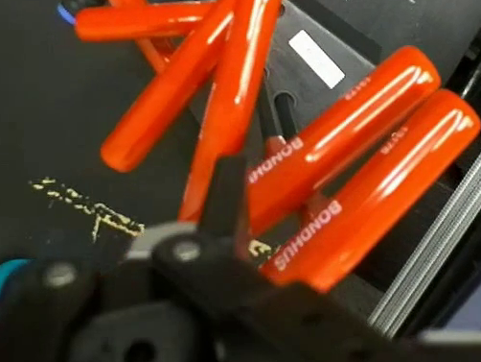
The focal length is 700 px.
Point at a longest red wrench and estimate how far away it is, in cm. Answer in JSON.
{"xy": [378, 191], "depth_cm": 21.1}
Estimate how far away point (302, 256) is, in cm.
21.1
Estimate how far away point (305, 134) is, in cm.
23.1
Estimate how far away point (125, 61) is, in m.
0.505
